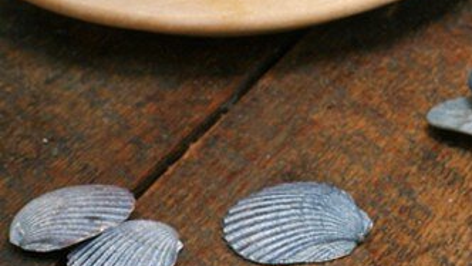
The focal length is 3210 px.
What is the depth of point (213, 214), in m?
0.83
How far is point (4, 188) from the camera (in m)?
0.84
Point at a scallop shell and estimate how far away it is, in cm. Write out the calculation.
Pixel: (296, 224)
Edge pixels: (223, 229), (370, 219)
Apparent size = √((370 - 223)² + (229 - 219)²) = 147 px
True size ≈ 3.7 cm
Distance = focal length · true size / apparent size = 3210 · 3.7 / 147 = 80.8 cm
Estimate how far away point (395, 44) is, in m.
0.90
